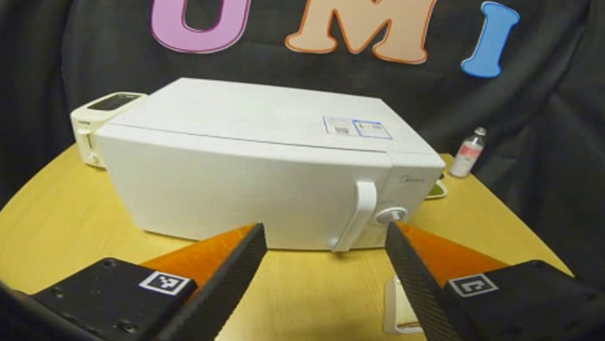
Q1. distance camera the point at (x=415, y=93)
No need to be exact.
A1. The camera is 647 millimeters from the point at (x=415, y=93).

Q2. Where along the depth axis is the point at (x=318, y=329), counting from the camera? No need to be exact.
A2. Somewhere near 305 millimeters.

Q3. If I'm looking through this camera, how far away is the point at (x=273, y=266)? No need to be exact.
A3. 391 millimeters from the camera.

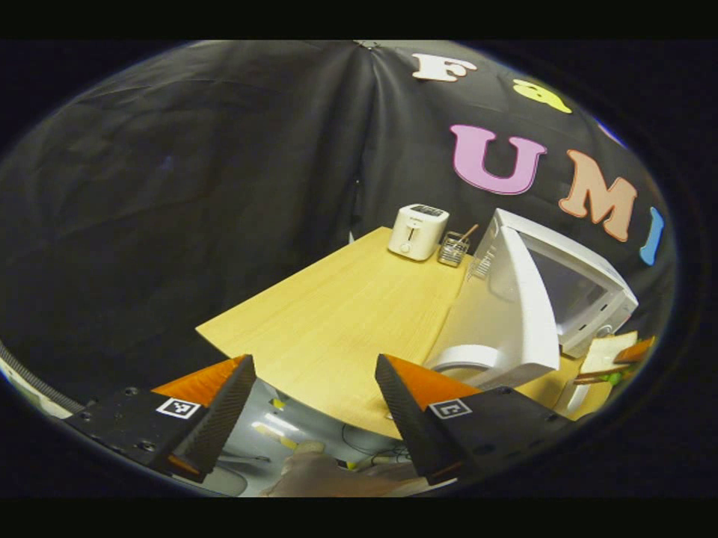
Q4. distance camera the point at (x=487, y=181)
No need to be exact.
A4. The camera is 657 millimeters from the point at (x=487, y=181).

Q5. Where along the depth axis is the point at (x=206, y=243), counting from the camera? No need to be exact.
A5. Somewhere near 453 millimeters.

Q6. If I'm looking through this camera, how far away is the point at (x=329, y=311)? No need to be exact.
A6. 418 millimeters from the camera.

